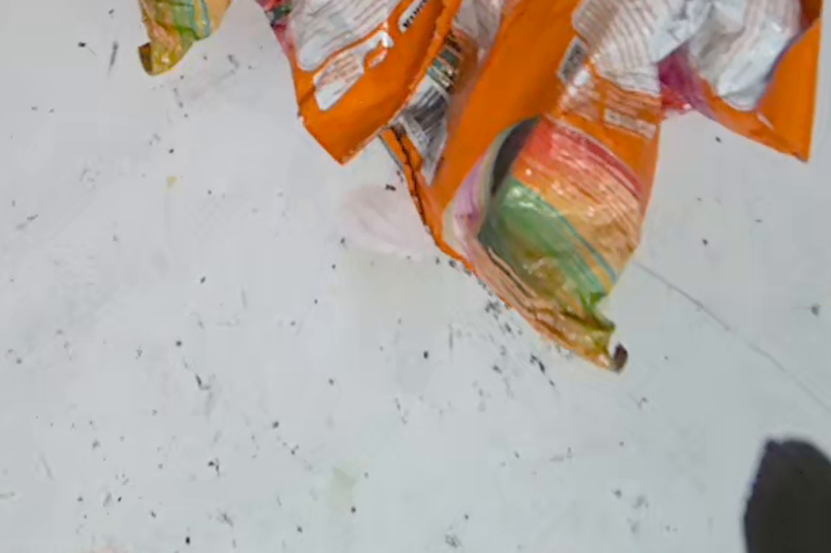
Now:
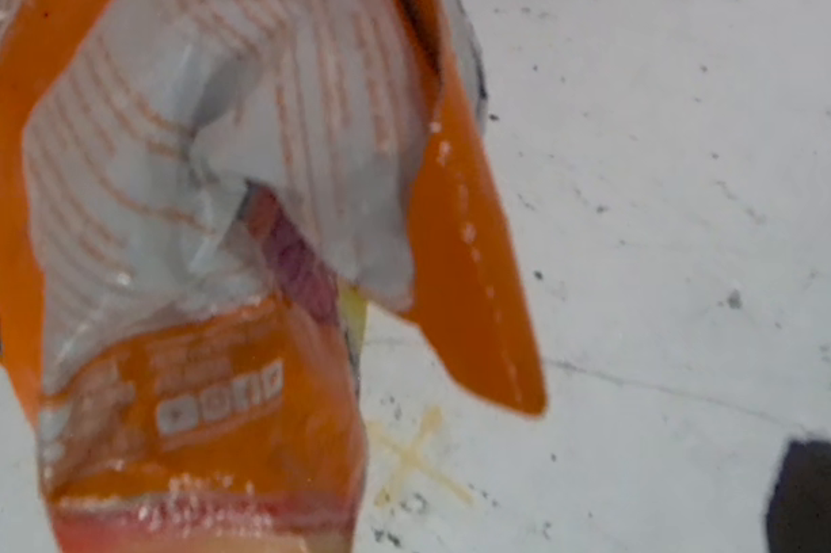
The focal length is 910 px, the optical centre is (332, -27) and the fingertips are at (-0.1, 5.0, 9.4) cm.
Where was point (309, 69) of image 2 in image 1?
out of view
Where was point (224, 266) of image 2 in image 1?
[650, 73]
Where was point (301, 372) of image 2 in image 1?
[659, 138]
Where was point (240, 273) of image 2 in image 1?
[654, 80]
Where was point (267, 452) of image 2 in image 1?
[641, 156]
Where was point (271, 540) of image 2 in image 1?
[627, 198]
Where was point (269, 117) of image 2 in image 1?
out of view
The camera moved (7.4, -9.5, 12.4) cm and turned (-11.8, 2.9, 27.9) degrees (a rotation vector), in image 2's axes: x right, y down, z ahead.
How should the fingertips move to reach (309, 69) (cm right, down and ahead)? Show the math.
In image 1: out of view, so can't triangulate
Estimated depth ≈ 8.8 cm
Right of the camera = (x - centre x) × depth / focal length = (309 - 332) × 8.8 / 910 = -0.2 cm
Down from the camera = (y - centre y) × depth / focal length = (69 - (-27)) × 8.8 / 910 = 0.9 cm
From the fingertips = (right, down, depth) - fingertips = (-0.2, 0.9, 8.8) - (-0.1, 5.0, 9.4) = (-0.1, -4.1, -0.6) cm
Would closing now pinch that exact spot? no
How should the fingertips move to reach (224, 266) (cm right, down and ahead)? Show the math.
In image 1: (650, 73)
Lens distortion: small
Corrected for the turn = (650, 73) rotated by (11.8, -2.9, -27.9) degrees = (570, -258)
Shift in y = -258 - 266 = -524 px
Pixels from centre = -258 - (-27) = -231 px
Depth = (focal length × move down - pixels from centre × move ahead) / shift = (910 × (-9.5) - (-231) × 12.4) / (-524) = (-8645 - (-2864.4)) / (-524) = -5780.6 / (-524) = 11.0 cm
Right of the camera ≈ -1.3 cm
Down from the camera ≈ 3.3 cm
From the fingertips = (right, down, depth) - fingertips = (-1.3, 3.3, 11.0) - (-0.1, 5.0, 9.4) = (-1.2, -1.7, 1.6) cm
Would closing now pinch that exact spot? no
